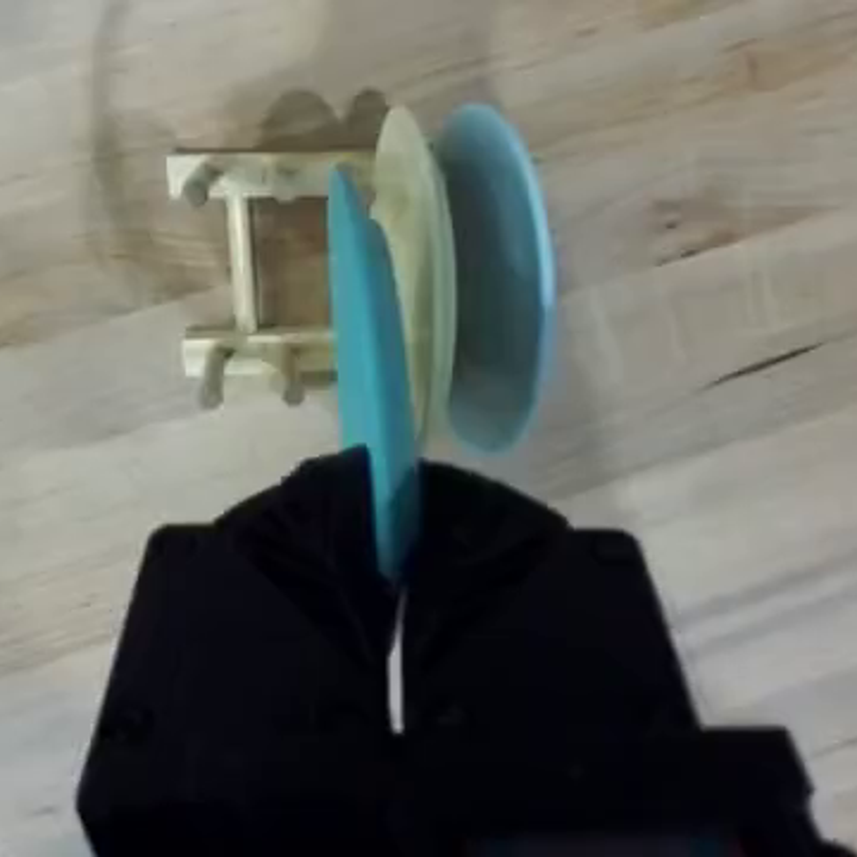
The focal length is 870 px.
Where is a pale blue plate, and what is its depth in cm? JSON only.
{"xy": [505, 258], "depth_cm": 24.9}
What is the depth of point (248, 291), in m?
0.335
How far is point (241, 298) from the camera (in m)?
0.335
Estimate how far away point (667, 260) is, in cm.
36.4
